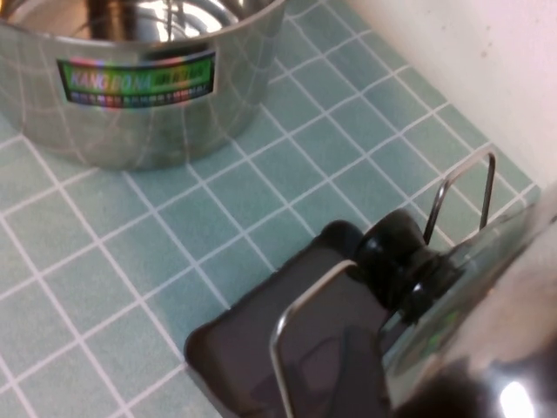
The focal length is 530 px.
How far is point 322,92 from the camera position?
42.0cm

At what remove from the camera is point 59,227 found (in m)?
0.331

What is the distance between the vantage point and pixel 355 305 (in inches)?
13.16

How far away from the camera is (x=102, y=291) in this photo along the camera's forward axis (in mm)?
316

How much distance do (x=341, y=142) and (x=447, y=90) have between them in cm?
11.4

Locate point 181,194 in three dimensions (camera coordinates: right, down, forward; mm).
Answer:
(-64, -17, 355)

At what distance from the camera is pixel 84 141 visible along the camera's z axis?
323 mm

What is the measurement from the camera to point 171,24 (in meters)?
0.423

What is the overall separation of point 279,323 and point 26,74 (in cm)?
19.5

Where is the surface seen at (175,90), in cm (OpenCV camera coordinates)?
(-5.5, -7.1, 28.8)

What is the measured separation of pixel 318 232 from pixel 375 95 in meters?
0.139

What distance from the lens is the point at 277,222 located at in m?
0.357

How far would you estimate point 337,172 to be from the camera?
0.386 m

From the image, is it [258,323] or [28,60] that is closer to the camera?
[28,60]

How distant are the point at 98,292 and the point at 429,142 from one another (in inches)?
10.48

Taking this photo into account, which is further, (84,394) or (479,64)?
(479,64)

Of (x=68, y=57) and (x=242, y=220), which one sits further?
(x=242, y=220)
